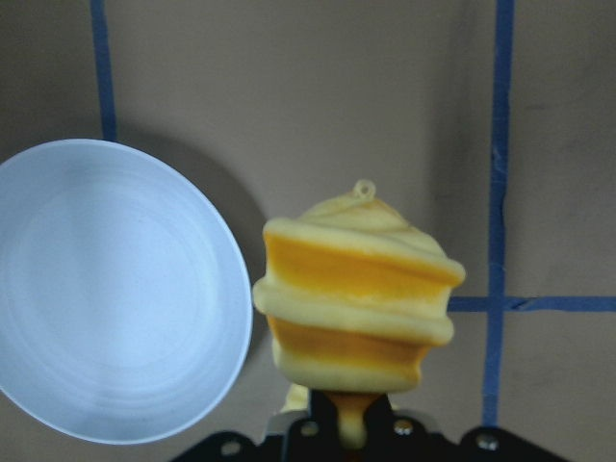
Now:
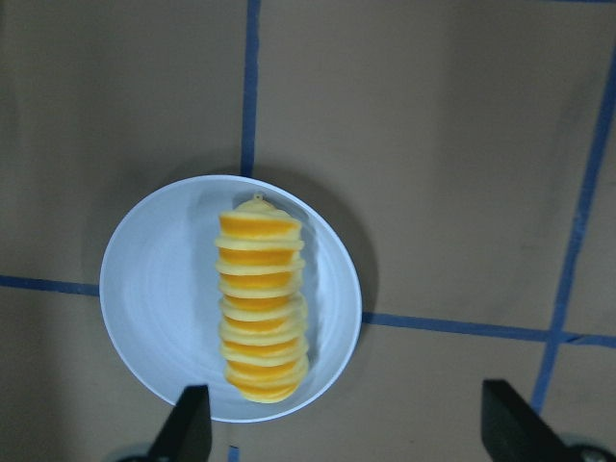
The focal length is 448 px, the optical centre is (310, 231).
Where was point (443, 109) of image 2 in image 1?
[318, 43]
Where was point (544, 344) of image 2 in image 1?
[485, 314]
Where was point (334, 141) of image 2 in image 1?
[202, 95]
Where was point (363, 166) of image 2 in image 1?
[239, 121]
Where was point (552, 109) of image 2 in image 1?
[444, 27]
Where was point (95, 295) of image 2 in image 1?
out of view
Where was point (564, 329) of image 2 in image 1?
[506, 294]
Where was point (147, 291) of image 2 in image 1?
[18, 298]
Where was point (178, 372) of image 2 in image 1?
[62, 392]
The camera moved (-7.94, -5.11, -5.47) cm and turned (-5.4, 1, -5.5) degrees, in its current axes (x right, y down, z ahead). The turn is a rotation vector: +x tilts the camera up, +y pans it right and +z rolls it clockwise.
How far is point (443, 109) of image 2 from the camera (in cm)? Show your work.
Match in image 1: (318, 43)
Lens distortion: small
With the camera's turn undone = (318, 43) rotated by (5.4, -1, 5.5) degrees = (331, -7)
Shift in y = -7 − 109 = -116 px
Pixels from centre = -7 − 231 = -238 px
Depth = (focal length × move down − pixels from centre × move ahead) / shift = (448 × (-5.11) − (-238) × (-5.47)) / (-116) = (-2289.28 − 1301.86) / (-116) = -3591.14 / (-116) = 31.0 cm
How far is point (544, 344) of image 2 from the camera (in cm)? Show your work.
Match in image 1: (485, 314)
Lens distortion: small
With the camera's turn undone = (485, 314) rotated by (5.4, -1, 5.5) degrees = (467, 286)
Shift in x = 467 − 544 = -77 px
Pixels from centre = 467 − 310 = 157 px
Depth = (focal length × move right − pixels from centre × move ahead) / shift = (448 × (-7.94) − 157 × (-5.47)) / (-77) = (-3557.12 − (-858.79)) / (-77) = -2698.33 / (-77) = 35.0 cm
